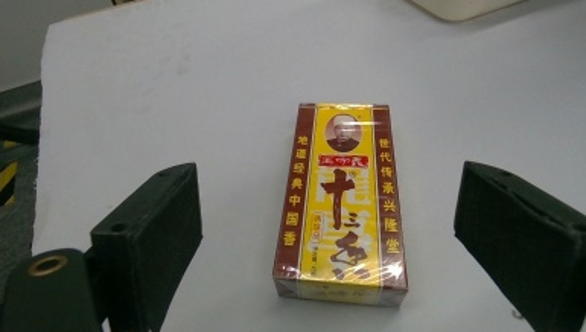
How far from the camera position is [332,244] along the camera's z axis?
155 mm

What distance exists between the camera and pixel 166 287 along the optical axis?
77 millimetres

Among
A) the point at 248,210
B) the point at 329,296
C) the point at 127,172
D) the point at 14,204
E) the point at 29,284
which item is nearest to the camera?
the point at 29,284

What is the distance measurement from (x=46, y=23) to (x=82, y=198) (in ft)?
4.307

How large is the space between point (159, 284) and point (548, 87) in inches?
11.71

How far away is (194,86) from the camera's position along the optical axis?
0.283m

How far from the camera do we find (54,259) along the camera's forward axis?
64 millimetres

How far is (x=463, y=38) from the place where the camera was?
299 millimetres

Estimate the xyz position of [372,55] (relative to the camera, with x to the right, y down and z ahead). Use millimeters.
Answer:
(70, -98, 292)

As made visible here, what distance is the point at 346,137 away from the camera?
0.650ft

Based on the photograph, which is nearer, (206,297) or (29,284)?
(29,284)

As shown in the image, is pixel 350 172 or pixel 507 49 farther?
pixel 507 49

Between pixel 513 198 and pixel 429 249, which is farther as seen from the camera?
pixel 429 249

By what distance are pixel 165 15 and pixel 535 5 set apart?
15.46 inches

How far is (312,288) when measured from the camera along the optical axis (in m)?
0.150

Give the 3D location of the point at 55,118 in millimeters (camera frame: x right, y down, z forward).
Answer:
(-194, -39, 268)

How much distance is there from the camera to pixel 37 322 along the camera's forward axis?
0.162 ft

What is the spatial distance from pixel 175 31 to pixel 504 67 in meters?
0.315

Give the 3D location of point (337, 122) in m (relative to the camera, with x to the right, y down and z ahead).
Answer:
(0.028, -0.027, 0.207)

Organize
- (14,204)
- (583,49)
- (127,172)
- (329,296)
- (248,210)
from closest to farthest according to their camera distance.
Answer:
(329,296) < (248,210) < (127,172) < (583,49) < (14,204)

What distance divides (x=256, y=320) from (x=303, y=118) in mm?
120

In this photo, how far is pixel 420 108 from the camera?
0.244 meters

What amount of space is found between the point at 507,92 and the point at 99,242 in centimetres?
28.2
